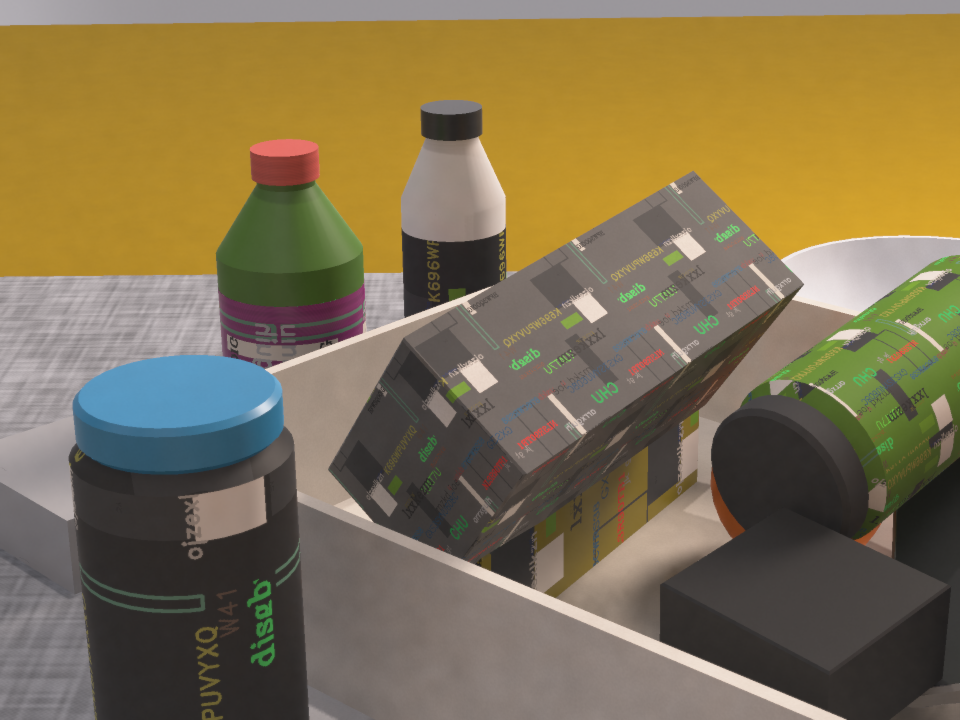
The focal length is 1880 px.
The jar at pixel (853, 415) from the box at pixel (812, 617), distance?
Approx. 0.084 meters

Point (533, 566) from point (232, 603), distance?
Approx. 0.180 meters

Point (314, 185) from point (94, 251), distance?
Approx. 2.496 meters

Point (534, 314) from point (544, 645), distance?
Approx. 0.127 meters

So how far away from us is point (534, 314) in this picture?
Approx. 0.668 meters

Please tell me the depth of the jar at pixel (853, 415) as seen from the camera.
Approx. 0.652 meters

The box at pixel (812, 617) — depth?
Approx. 0.601 meters

What depth would a depth sensor at the camera report for point (232, 603)?
Approx. 0.575 meters

